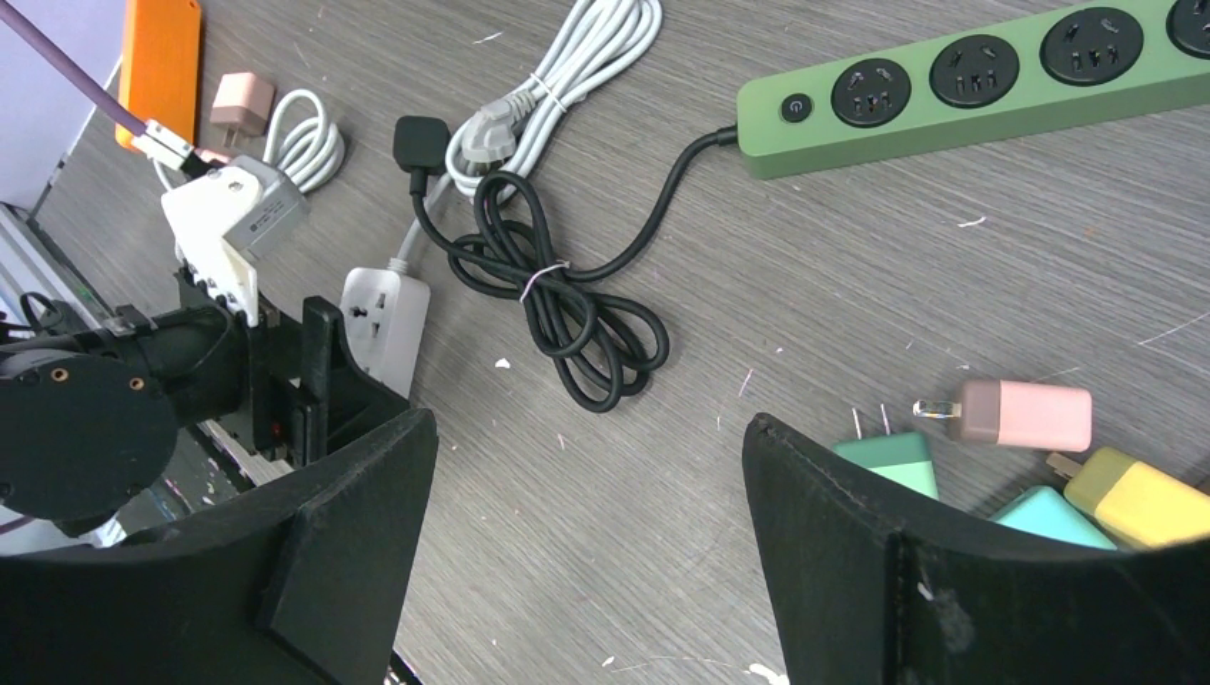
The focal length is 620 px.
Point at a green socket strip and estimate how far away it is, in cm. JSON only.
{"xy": [1110, 60], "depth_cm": 26.8}
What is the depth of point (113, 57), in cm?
66.3
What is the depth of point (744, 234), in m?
0.347
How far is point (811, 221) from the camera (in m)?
0.334
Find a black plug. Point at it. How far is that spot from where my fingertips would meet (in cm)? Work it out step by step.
Where the fingertips would meet: at (585, 425), depth: about 14.9 cm
Black plug: at (421, 132), depth: about 40.9 cm
Forward = object depth - fingertip depth = 40.9 - 14.9 = 26.0 cm
Right of the fingertips: about -11.4 cm
Down from the fingertips: about -16.3 cm
Distance = sqrt(forward^2 + right^2 + down^2) = sqrt(26.0^2 + (-11.4)^2 + (-16.3)^2) = 32.7 cm
